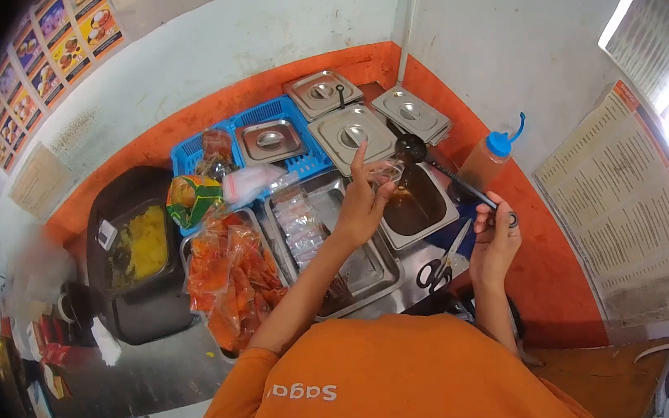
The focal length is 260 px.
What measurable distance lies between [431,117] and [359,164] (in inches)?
13.39

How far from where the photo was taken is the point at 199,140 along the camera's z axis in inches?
25.44

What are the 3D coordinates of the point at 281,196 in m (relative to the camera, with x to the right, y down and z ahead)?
(-0.119, -0.028, 0.565)

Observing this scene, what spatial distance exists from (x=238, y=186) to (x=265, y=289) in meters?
0.243

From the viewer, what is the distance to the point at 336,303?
0.484 m

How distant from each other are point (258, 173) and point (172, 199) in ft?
0.688

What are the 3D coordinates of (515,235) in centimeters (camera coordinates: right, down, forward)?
(23.8, 3.3, 27.2)

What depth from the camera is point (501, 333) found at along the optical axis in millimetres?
265

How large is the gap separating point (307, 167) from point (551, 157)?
571 mm

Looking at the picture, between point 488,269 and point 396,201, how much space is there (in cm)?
35.0

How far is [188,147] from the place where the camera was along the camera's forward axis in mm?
640

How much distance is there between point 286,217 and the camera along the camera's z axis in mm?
552

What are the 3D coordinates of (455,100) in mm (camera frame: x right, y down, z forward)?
(305, -286, 561)

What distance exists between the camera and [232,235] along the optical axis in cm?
50.2

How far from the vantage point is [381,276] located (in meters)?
0.521

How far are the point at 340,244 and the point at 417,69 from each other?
585 millimetres

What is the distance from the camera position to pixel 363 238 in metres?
0.351

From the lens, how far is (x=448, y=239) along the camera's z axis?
52.8 cm
